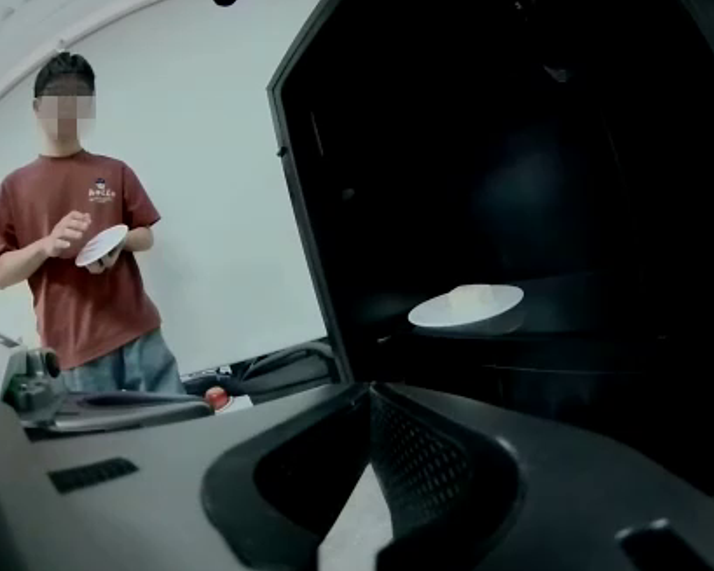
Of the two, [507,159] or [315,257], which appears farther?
[507,159]

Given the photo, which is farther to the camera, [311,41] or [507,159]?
[507,159]

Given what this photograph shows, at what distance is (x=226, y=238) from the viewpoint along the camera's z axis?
944 mm

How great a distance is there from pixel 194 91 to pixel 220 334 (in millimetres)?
1029

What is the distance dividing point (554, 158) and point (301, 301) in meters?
0.888

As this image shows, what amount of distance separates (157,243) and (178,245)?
0.093 metres

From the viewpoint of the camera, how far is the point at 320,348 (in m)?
0.854

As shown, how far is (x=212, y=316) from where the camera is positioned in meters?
0.953

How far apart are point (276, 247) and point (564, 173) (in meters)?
0.908

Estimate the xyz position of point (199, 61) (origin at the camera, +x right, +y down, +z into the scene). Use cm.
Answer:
(-72.8, -98.1, 85.2)

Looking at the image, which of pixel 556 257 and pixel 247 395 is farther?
pixel 247 395

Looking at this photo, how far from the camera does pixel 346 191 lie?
0.319 m

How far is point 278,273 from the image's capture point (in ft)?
3.217

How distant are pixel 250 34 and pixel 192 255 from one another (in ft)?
3.490

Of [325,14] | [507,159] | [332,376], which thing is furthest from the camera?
[332,376]

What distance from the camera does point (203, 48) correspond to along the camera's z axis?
846mm

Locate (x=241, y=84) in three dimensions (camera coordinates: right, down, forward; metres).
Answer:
(-0.509, -0.847, 0.901)

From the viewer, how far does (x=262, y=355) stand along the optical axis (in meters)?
0.976

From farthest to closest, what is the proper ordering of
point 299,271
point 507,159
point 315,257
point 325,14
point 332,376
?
point 299,271 > point 332,376 > point 507,159 > point 315,257 > point 325,14

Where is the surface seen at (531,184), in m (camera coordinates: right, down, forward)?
(0.276, -0.156, 0.349)

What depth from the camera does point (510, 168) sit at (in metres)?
0.365

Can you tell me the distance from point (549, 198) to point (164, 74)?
4.932 ft

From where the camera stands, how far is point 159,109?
842 mm
